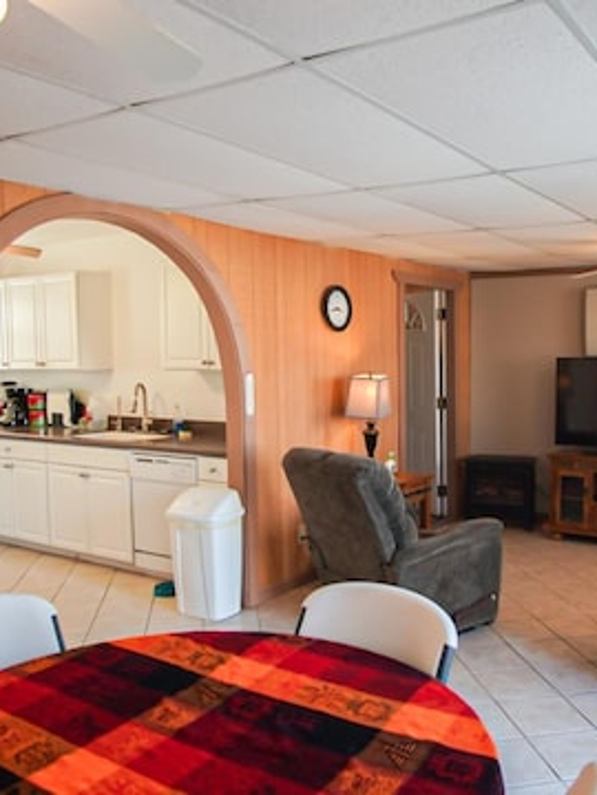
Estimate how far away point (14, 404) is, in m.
6.363
